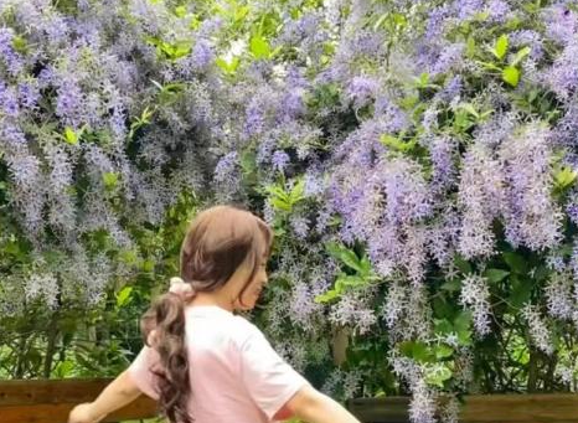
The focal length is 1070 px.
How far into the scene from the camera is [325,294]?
3.32 m

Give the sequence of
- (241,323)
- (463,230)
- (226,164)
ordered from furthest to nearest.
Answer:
(226,164), (463,230), (241,323)

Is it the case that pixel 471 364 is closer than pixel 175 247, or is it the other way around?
pixel 471 364

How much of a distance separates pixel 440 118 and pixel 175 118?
0.95 meters

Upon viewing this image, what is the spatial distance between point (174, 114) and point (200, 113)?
0.36 ft

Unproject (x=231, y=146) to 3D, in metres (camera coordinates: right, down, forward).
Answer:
(-0.21, -0.23, 3.87)

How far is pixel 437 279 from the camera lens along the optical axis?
11.0 feet

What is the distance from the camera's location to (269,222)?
3.58 m

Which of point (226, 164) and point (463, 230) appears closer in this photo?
point (463, 230)

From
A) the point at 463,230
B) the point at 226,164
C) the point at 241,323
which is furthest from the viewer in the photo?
the point at 226,164

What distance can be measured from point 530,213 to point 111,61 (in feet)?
4.77

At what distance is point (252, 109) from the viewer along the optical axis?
3811 millimetres

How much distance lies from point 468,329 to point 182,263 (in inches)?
40.0

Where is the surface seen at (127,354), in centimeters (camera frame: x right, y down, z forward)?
(-69, 61, 454)

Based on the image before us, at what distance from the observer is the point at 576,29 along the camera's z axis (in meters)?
3.34

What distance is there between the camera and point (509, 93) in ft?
11.0

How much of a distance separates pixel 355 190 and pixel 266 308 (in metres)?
0.54

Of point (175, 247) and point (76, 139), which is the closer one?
point (76, 139)

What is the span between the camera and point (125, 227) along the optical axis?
3.84 meters

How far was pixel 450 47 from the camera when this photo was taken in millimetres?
3375

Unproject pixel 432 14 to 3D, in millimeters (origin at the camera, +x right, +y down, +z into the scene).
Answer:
(462, -637, 3537)

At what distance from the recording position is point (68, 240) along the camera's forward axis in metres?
3.52

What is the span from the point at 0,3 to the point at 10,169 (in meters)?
0.56
